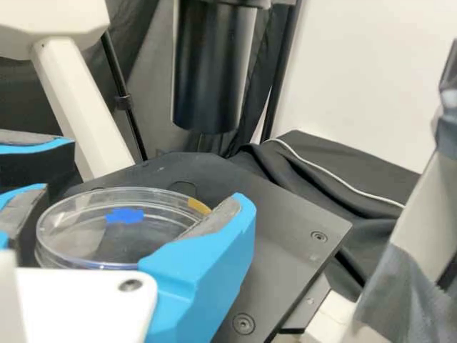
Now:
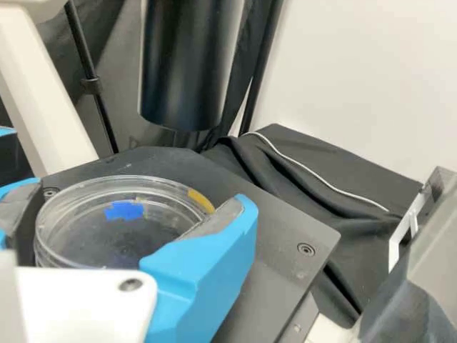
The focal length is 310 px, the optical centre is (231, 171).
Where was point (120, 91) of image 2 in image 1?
[147, 106]
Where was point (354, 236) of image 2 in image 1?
[376, 236]
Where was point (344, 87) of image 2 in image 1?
[363, 91]
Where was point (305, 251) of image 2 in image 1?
[319, 238]
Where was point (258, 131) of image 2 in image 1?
[278, 138]
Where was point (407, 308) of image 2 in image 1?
[392, 267]
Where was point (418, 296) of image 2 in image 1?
[400, 256]
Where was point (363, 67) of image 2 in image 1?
[381, 71]
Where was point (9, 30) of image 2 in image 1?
[61, 57]
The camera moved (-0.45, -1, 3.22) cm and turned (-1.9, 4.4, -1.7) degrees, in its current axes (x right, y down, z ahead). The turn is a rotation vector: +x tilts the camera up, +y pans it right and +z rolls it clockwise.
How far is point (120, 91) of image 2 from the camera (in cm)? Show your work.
Match in image 1: (147, 106)
Lens distortion: small
Corrected for the turn = (147, 106) rotated by (1.9, -4.4, 1.7) degrees = (122, 91)
Shift in x = 122 - 120 = 2 px, too small to triangulate
Depth by eye ~ 97.1 cm
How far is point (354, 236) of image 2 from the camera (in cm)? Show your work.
Match in image 1: (376, 236)
Lens distortion: small
Corrected for the turn = (376, 236) rotated by (1.9, -4.4, 1.7) degrees = (345, 227)
Shift in x = 345 - 354 = -9 px, too small to triangulate
Depth by eye ~ 54.8 cm
